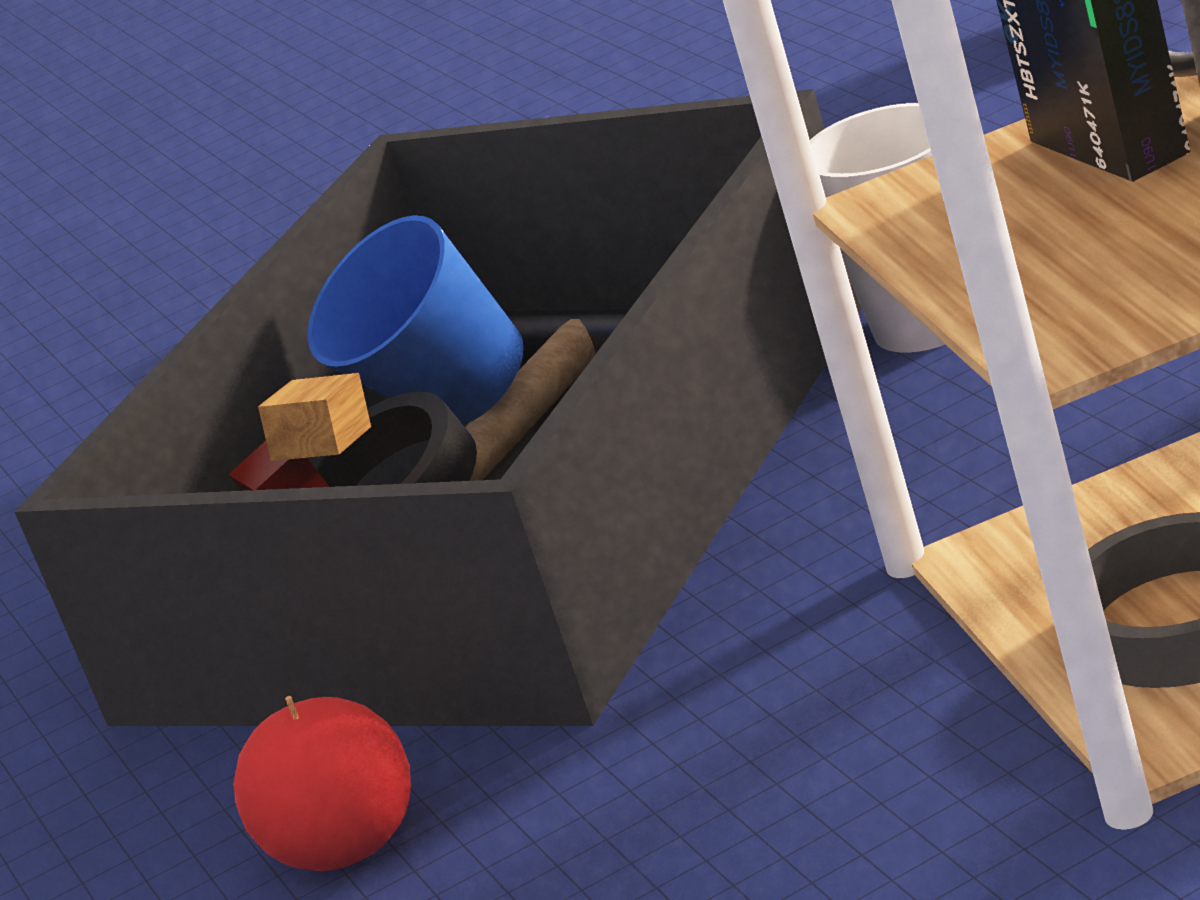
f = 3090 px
Input: What's the range from the camera to the cup at column 437, row 339?
Output: 152 cm from the camera.
Input: What's the range from the camera to the block at column 314, row 417?
Output: 143 cm from the camera.
Input: 12 cm wide hole, the block at column 314, row 417 pass or not
Output: yes
Input: Determine the physical width of the cup at column 437, row 339.
Output: Around 11 cm across.
